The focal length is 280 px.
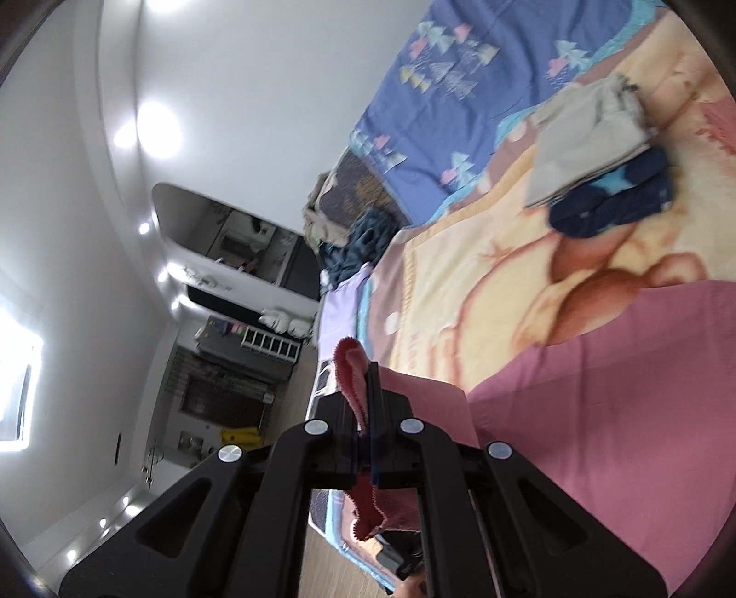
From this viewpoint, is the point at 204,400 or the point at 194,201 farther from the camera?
the point at 204,400

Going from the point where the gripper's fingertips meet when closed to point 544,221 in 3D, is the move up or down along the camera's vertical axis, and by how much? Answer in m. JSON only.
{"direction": "up", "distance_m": 0.175}

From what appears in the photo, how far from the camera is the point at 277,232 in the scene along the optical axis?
3.97 m

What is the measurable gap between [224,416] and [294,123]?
191.56 inches

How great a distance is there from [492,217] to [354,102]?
87.4 centimetres

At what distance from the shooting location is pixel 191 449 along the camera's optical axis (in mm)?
3878

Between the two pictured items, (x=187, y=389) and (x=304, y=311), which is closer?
(x=304, y=311)

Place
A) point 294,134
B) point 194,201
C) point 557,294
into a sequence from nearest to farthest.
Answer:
point 557,294 → point 294,134 → point 194,201

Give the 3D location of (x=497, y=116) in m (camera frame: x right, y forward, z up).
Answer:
(0.432, 0.704, 0.592)

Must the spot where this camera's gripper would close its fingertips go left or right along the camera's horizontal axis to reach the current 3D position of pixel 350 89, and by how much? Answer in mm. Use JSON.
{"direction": "left", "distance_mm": 60}

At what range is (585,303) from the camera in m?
0.28

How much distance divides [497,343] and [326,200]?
48.87 inches

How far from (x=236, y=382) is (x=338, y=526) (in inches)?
184.90

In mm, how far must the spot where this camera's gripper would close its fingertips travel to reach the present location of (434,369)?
449

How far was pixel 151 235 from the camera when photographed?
2.24 metres

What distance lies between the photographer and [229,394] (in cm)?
452.7

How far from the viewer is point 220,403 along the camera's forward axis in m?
4.42

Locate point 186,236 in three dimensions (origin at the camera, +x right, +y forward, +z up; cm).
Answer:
(-238.6, 320.4, 83.8)

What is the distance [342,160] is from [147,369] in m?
4.65

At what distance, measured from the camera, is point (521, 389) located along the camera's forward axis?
333mm

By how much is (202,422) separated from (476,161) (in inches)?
213.26

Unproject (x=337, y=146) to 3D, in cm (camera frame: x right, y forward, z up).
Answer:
(-13.4, 127.7, 76.9)

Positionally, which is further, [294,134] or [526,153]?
[294,134]

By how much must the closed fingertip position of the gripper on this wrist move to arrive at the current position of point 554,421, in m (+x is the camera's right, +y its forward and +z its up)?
(0.232, 0.137, -0.113)

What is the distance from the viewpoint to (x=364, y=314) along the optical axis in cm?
97.3

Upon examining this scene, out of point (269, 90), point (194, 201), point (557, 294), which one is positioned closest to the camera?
point (557, 294)

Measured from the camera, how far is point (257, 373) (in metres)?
4.24
